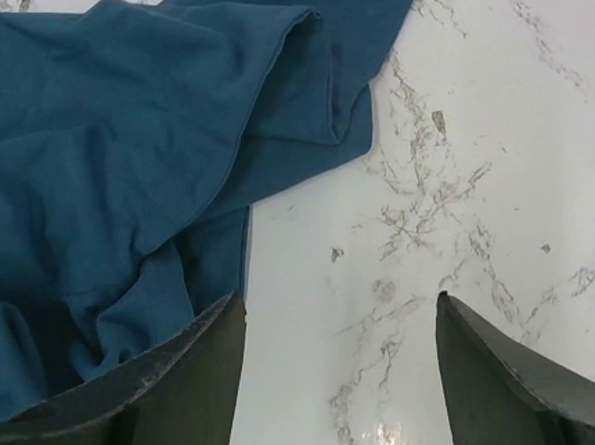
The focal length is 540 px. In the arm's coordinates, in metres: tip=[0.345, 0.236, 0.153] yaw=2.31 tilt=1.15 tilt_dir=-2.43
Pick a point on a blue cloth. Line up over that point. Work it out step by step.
Blue cloth: at (92, 152)
Where the gripper would land: (323, 348)
Gap right in the picture ≈ -0.109 m
Gap up in the picture ≈ 0.085 m
Picture right, in the arm's axes = (cos(yaw), sin(yaw)) = (cos(2.31), sin(2.31)) = (-0.674, 0.739)
Picture up, in the arm's axes = (-sin(yaw), cos(yaw)) = (-0.739, -0.674)
Move = gap right × picture right + gap up × picture up = -0.109 × (-0.674, 0.739) + 0.085 × (-0.739, -0.674) = (0.011, -0.138) m
Target = tip + move = (0.345, 0.236) + (0.011, -0.138) = (0.356, 0.098) m
Distance to move = √(0.011² + (-0.138)²) = 0.138 m
Lined up to begin with (within 0.02 m)? 0.138 ≥ 0.02, so no
